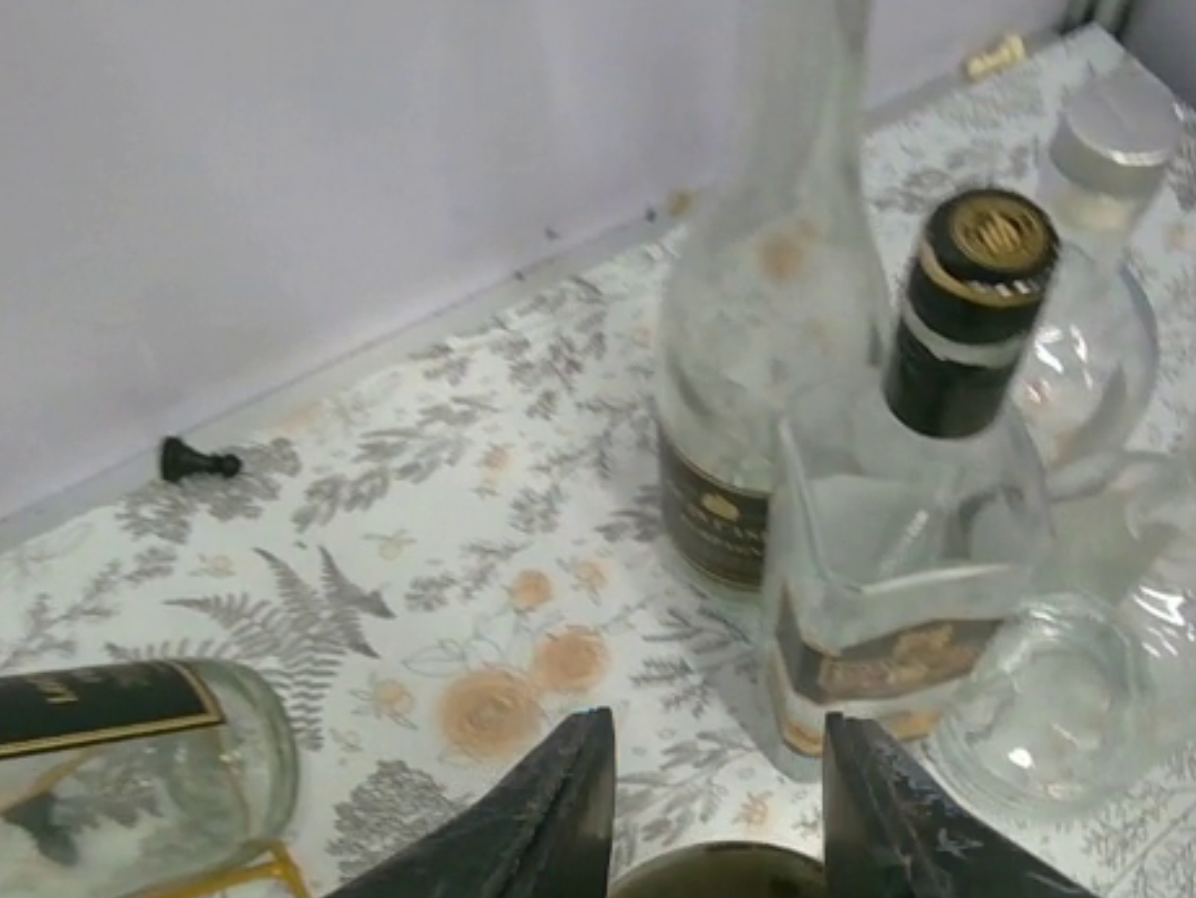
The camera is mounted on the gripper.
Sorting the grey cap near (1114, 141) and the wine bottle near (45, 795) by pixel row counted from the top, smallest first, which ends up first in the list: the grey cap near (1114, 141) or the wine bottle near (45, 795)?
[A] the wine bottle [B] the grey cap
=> B
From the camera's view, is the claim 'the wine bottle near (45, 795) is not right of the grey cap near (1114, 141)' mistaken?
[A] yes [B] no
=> B
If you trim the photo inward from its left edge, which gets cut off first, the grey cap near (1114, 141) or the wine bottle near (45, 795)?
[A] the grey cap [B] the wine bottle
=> B
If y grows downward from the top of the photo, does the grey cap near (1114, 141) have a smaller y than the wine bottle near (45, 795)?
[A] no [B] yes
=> B
